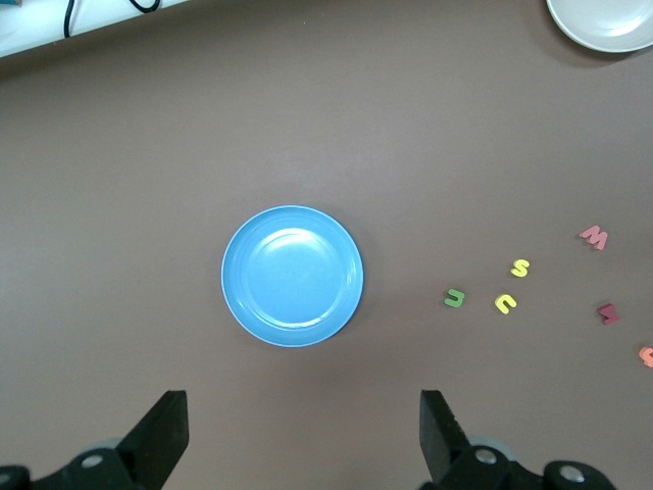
Query: What's the depth of the point at (x=160, y=355) in this frame in centimetres?
Result: 59.0 cm
Query: Give an estimate of the distance between the point at (x=40, y=460) and the point at (x=402, y=41). (in centimetres)
Result: 82.9 cm
Query: Please tell me the depth of the point at (x=297, y=106) as seen from the camera. (in centimetres)
Result: 56.0 cm
Query: In this picture, how far from the camera is the point at (x=402, y=41) in centimetres?
Result: 54.9 cm
